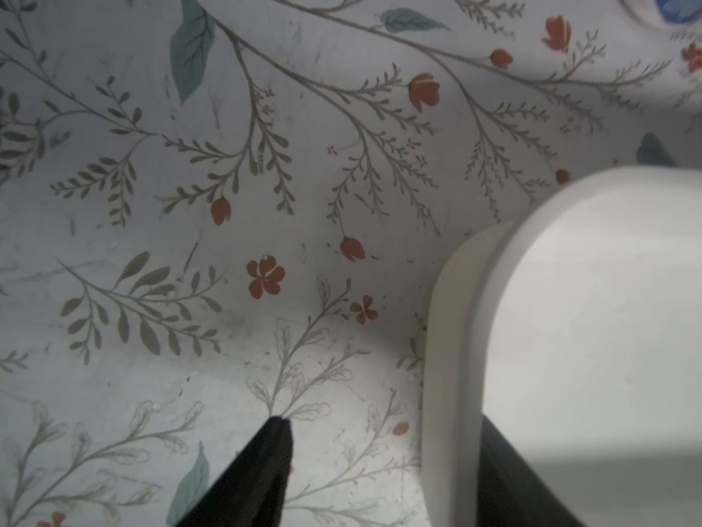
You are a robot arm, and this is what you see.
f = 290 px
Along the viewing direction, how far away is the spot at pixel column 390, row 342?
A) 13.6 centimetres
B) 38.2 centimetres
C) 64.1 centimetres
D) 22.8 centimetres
A
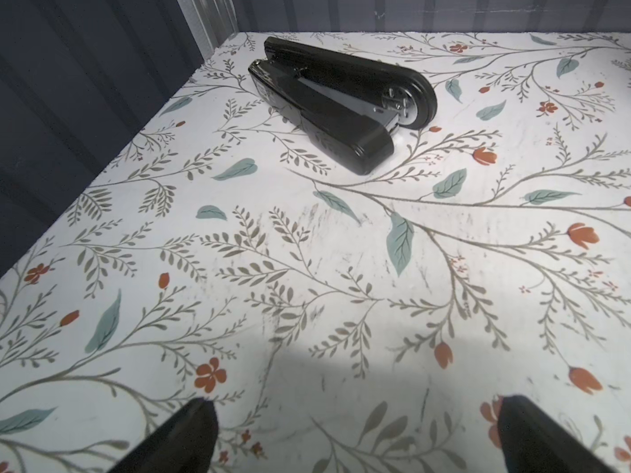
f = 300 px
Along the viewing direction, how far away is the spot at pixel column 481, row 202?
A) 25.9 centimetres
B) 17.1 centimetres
B
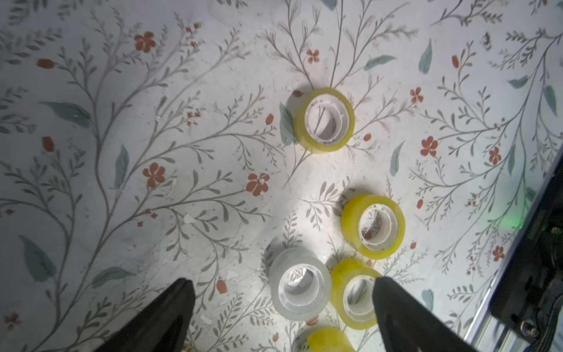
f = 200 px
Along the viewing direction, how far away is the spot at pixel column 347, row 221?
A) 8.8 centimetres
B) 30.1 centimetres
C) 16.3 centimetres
C
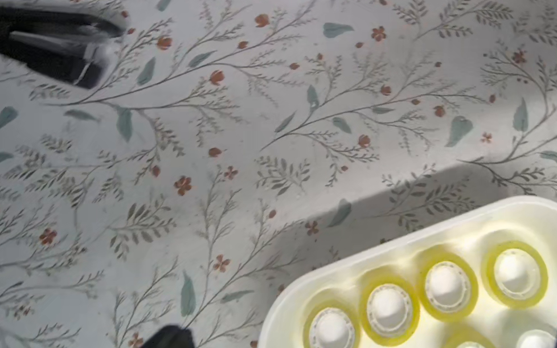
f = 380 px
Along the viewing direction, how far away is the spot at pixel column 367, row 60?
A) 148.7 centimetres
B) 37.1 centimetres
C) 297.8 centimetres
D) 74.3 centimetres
B
